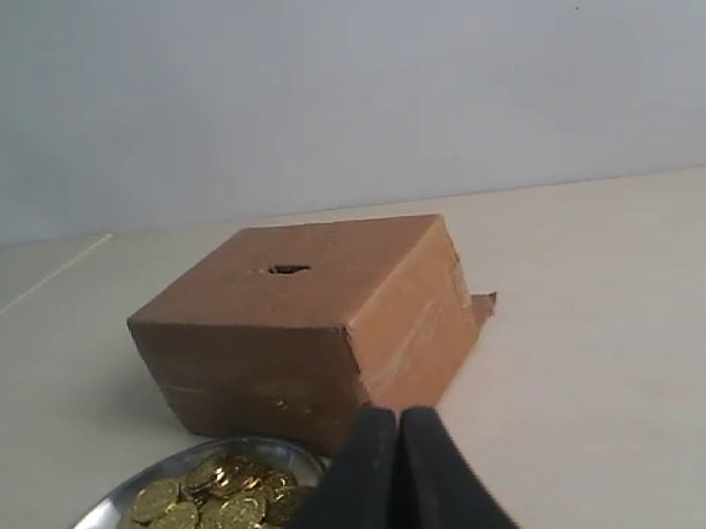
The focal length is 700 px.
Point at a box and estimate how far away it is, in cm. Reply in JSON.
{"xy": [302, 323], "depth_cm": 41.1}
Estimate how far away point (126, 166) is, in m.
1.014
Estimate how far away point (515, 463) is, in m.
0.416
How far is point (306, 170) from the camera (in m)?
0.869
